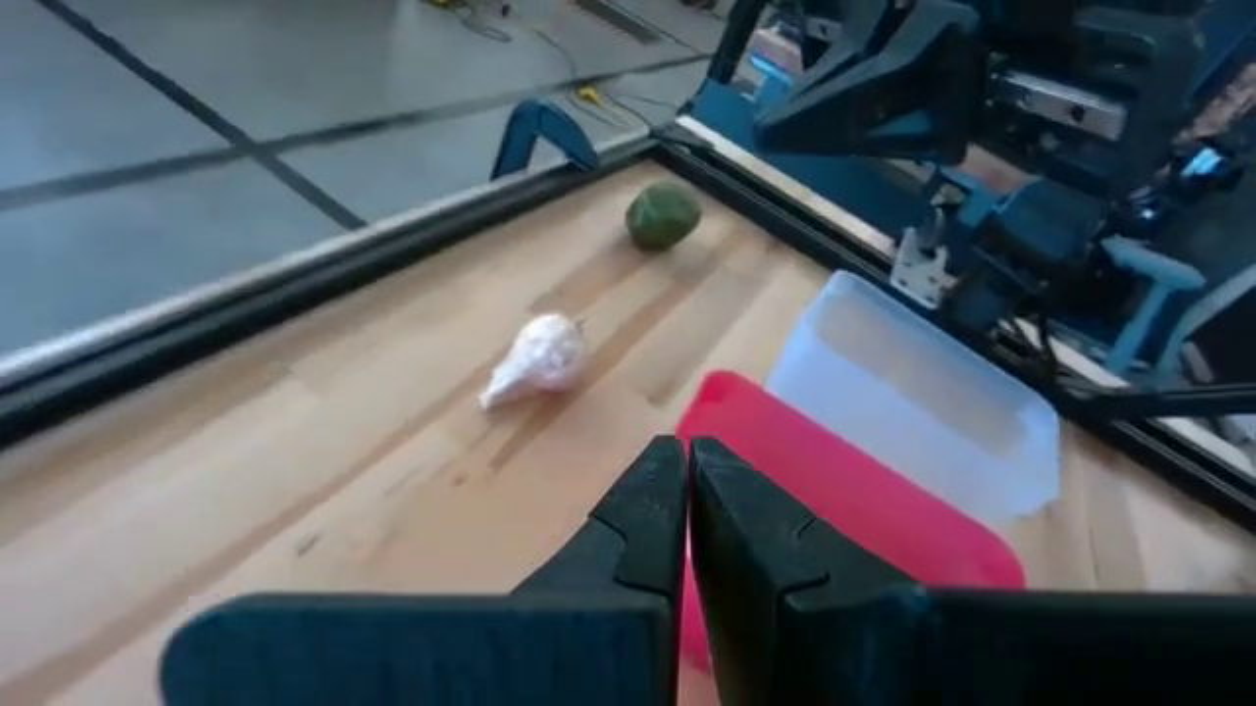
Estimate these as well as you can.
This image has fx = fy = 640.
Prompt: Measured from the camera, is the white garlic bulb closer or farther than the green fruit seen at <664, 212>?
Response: closer

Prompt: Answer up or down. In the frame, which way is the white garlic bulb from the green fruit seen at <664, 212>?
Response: down

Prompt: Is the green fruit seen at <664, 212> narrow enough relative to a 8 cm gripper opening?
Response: yes

